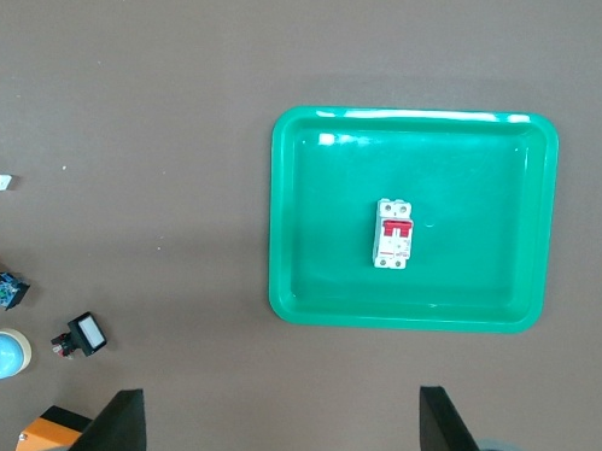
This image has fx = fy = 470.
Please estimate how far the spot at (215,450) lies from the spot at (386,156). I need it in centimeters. 45.6
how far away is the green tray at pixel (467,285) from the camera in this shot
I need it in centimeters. 58.3
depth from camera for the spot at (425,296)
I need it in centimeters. 58.8
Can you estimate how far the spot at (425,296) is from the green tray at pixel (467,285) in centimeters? 5.5
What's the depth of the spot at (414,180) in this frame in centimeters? 57.2
